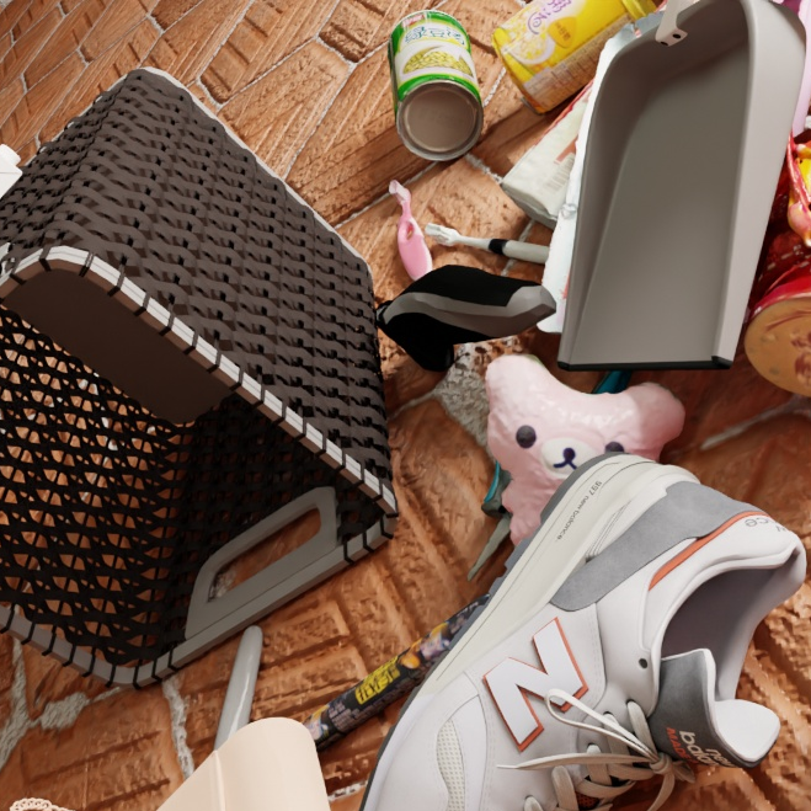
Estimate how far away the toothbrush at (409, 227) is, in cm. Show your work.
Edge pixels: (390, 181), (422, 276)
True size parallel to the image plane ≈ 7.3 cm
Apparent size = √((422 − 390)² + (276 − 181)²) = 100 px
Focal length ≈ 1130 px
Distance = focal length × true size / apparent size = 1130 × 7.3 / 100 = 82.5 cm
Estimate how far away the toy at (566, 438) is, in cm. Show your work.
Edge pixels: (487, 427), (683, 427)
True size parallel to the image plane ≈ 9.5 cm
Apparent size = 683 − 487 = 196 px
Distance = focal length × true size / apparent size = 1130 × 9.5 / 196 = 54.8 cm
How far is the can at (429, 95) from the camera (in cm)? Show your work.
Edge pixels: (419, 11), (449, 160)
True size parallel to the image plane ≈ 11.7 cm
Apparent size = √((449 − 419)² + (160 − 11)²) = 152 px
Distance = focal length × true size / apparent size = 1130 × 11.7 / 152 = 87.0 cm
